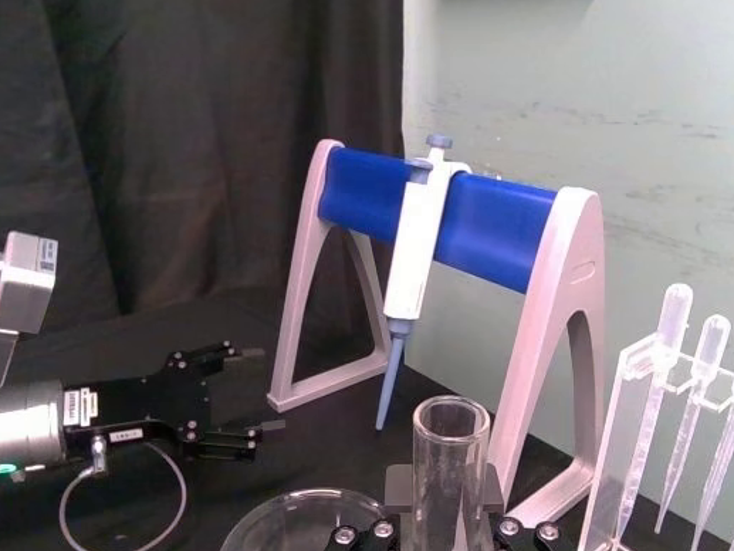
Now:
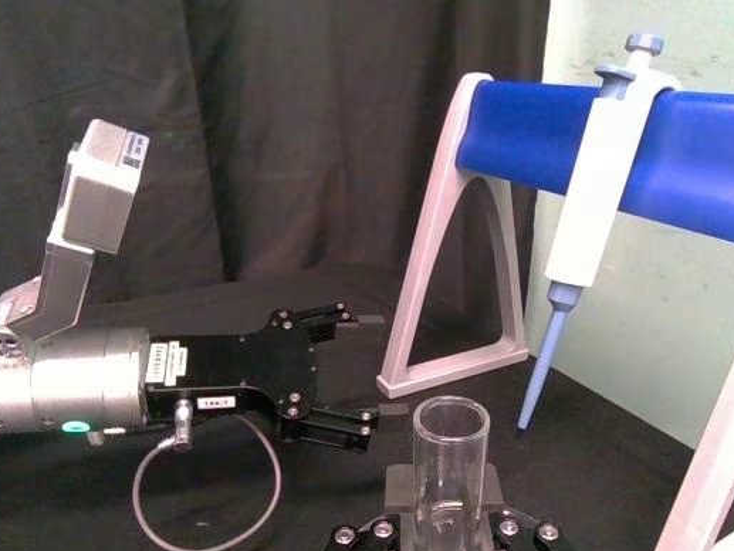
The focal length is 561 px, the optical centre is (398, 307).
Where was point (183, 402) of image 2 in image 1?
[98, 438]
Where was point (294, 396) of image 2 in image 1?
[191, 424]
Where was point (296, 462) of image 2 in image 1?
[198, 475]
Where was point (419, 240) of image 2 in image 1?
[293, 278]
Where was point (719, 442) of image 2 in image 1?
[503, 426]
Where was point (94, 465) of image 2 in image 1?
[16, 498]
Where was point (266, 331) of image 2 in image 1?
[164, 371]
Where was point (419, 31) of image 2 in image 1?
[288, 78]
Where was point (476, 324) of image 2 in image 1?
[359, 336]
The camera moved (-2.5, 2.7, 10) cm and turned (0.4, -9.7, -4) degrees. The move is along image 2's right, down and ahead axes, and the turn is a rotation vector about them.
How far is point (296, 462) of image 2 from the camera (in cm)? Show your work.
Same point in image 1: (198, 475)
Lens distortion: small
Corrected for the turn = (198, 475) rotated by (-0.4, 9.7, 4) degrees = (289, 461)
Shift in x = 289 − 296 = -7 px, too small to triangulate
Estimated depth ≈ 43.0 cm
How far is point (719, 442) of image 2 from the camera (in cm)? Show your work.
Same point in image 1: (503, 426)
Lens distortion: small
Corrected for the turn = (503, 426) rotated by (-0.4, 9.7, 4) degrees = (596, 447)
Shift in x = 596 − 719 = -123 px
Pixels from centre = 596 − 398 = 198 px
Depth = (focal length × move right − pixels from centre × move ahead) / shift = (561 × (-2.5) − 198 × 10) / (-123) = (-1402.5 − 1980) / (-123) = -3382.5 / (-123) = 27.5 cm
